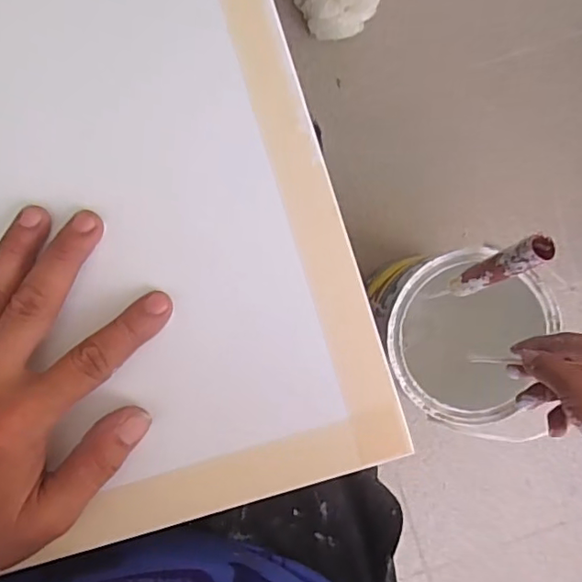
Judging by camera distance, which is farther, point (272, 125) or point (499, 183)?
point (499, 183)

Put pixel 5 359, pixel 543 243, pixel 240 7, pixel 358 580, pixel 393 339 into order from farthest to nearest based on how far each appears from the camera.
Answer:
pixel 393 339
pixel 543 243
pixel 358 580
pixel 240 7
pixel 5 359

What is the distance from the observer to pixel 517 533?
74.8 centimetres

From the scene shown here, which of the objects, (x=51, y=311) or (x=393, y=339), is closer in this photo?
(x=51, y=311)

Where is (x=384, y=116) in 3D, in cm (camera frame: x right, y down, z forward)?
(11.5, -21.5, 72.5)

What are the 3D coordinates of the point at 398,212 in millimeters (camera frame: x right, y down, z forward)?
(138, -99, 741)

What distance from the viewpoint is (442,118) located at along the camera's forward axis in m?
0.726

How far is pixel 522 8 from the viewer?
28.39 inches

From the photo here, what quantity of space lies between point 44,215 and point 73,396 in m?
0.093

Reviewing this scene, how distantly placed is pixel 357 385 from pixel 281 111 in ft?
0.454

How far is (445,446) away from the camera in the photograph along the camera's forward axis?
74.6cm

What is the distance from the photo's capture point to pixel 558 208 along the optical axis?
2.462 ft

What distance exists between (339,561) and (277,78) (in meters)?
0.278

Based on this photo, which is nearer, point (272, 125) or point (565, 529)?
point (272, 125)

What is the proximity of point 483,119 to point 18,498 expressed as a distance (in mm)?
672

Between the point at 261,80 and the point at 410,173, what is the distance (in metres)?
0.482

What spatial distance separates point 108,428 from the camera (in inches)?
10.62

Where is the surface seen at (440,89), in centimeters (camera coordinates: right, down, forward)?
(18.3, -24.6, 72.3)

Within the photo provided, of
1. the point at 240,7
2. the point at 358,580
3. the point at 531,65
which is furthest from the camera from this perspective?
the point at 531,65

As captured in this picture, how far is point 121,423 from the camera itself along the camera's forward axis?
270 mm

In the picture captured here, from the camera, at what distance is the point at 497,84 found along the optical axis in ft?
2.380

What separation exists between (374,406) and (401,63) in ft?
1.841

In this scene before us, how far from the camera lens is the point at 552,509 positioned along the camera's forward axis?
0.744m
